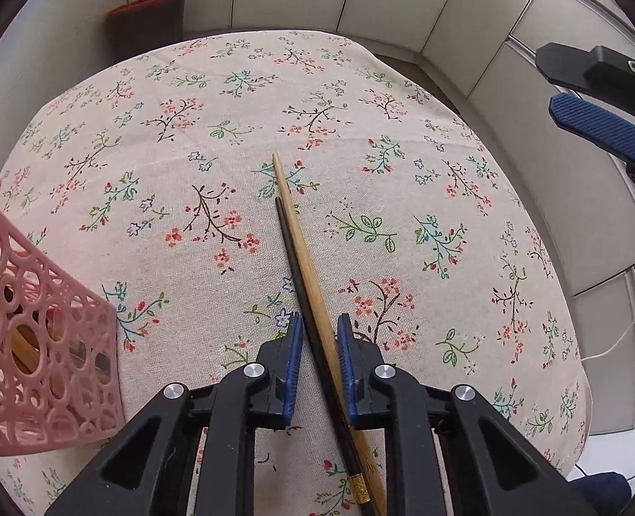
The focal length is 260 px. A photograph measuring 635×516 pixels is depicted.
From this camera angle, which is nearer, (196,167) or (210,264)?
(210,264)

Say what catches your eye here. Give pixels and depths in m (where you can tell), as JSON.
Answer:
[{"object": "floral tablecloth", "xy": [406, 172], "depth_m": 0.185}, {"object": "shorter black chopstick", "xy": [290, 244], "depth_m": 0.141}, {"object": "pink openwork basket", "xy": [46, 341]}]

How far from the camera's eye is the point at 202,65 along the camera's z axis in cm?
19.7

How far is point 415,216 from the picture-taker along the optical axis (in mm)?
168

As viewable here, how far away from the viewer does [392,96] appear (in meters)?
0.239

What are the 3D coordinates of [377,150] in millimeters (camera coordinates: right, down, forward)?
(47, -85, 189)

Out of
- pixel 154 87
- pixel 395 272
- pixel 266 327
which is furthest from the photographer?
pixel 154 87

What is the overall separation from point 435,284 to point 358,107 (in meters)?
0.173

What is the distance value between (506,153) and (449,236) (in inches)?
28.95

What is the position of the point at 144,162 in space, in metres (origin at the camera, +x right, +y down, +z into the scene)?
(-0.123, -0.067, 0.147)

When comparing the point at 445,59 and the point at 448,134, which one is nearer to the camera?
the point at 448,134

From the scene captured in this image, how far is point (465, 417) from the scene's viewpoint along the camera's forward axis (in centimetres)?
5.1

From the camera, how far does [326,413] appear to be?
11.0 cm

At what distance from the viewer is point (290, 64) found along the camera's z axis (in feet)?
0.717

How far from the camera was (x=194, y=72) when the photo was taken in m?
0.192

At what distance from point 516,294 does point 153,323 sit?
246 millimetres

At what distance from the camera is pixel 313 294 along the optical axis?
5.08 inches

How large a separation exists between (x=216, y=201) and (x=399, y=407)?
140 millimetres
